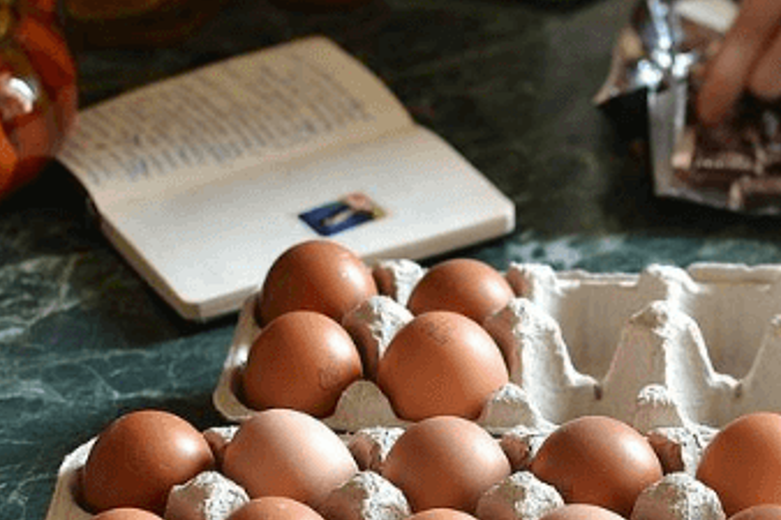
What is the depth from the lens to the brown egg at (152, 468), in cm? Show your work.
Edges: (81, 466), (213, 466)
Actual size across the line of sight ≈ 6.7 cm
Size in pixels = 213 - 81 = 132 px
Focal length ≈ 2010 px
Distance = focal length * actual size / size in pixels = 2010 * 6.7 / 132 = 102.0 cm
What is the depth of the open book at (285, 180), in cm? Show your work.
Edges: (57, 157), (513, 228)
Actual size across the line of sight ≈ 33.1 cm
Size in pixels = sqrt((513 - 57)^2 + (228 - 157)^2) = 461 px
Distance = focal length * actual size / size in pixels = 2010 * 33.1 / 461 = 144.3 cm
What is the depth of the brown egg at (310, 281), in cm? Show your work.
Edges: (259, 292), (377, 292)
Actual size across the line of sight ≈ 7.0 cm
Size in pixels = 377 - 259 = 118 px
Distance = focal length * actual size / size in pixels = 2010 * 7.0 / 118 = 119.2 cm
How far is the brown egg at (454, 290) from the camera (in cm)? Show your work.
Edges: (416, 284), (514, 297)
Actual size across the line of sight ≈ 5.9 cm
Size in pixels = sqrt((514 - 416)^2 + (297 - 284)^2) = 99 px
Distance = focal length * actual size / size in pixels = 2010 * 5.9 / 99 = 119.8 cm
